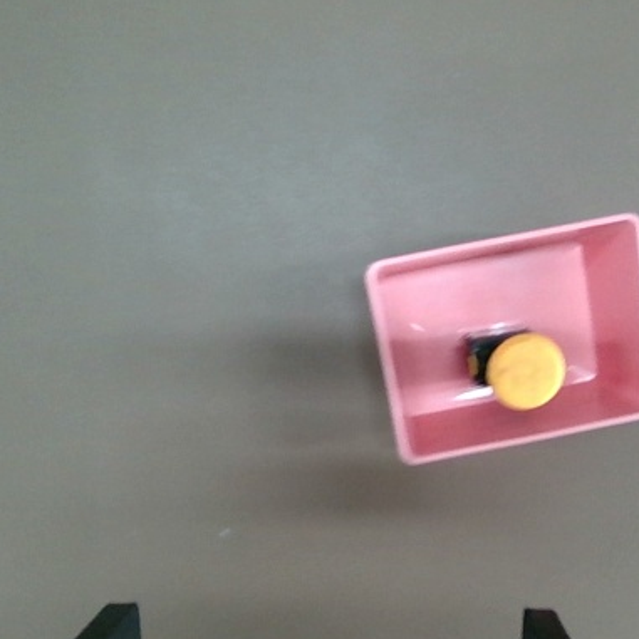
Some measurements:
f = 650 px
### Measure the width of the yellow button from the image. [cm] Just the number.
4.0

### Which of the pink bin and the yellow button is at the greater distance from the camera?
pink bin

